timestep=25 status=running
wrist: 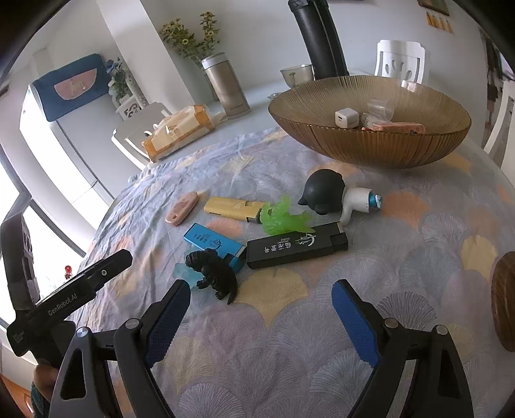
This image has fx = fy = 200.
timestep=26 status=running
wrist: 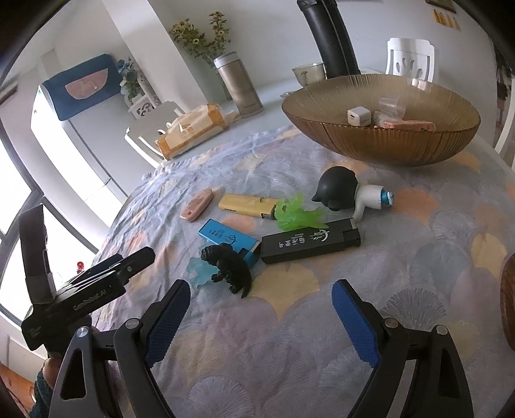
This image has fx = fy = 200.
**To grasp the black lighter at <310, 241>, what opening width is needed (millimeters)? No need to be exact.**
24 mm

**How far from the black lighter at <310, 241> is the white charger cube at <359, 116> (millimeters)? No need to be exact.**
216 mm

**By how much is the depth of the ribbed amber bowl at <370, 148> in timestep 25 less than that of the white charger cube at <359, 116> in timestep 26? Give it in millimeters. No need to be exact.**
98 mm

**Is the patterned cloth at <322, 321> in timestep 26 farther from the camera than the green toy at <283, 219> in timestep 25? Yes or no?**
no

